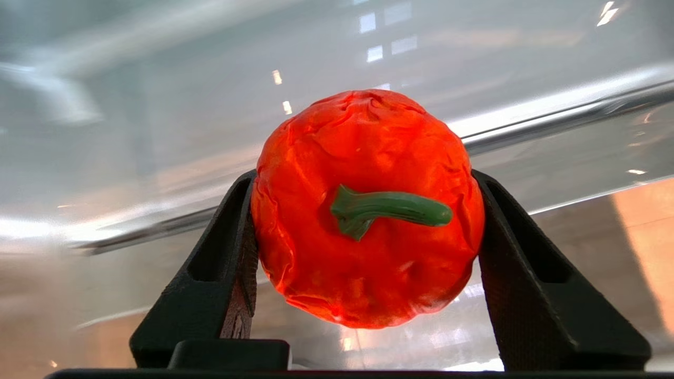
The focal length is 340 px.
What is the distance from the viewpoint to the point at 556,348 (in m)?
0.064

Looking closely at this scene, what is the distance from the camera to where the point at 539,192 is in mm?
248

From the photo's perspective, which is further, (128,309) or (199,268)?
(128,309)

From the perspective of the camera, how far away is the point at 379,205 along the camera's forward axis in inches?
3.01

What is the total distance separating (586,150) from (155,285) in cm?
34.1

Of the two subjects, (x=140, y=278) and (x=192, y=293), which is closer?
(x=192, y=293)

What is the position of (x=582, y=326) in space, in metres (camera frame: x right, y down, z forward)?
(0.047, 0.026, 0.063)

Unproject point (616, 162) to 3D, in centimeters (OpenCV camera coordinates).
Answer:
(20.4, -1.8, 24.3)

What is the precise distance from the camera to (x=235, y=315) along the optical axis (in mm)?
74

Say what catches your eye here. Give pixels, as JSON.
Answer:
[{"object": "round red-orange fruit", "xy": [364, 263]}]

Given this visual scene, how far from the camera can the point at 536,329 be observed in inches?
2.78

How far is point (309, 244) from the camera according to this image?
0.085m

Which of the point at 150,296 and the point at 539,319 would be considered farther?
the point at 150,296

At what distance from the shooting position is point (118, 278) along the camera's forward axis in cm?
26.2

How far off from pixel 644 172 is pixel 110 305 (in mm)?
412

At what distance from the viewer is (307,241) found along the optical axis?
3.34 inches

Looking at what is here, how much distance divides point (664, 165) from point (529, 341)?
0.259 meters

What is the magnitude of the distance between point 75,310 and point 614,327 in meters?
0.334
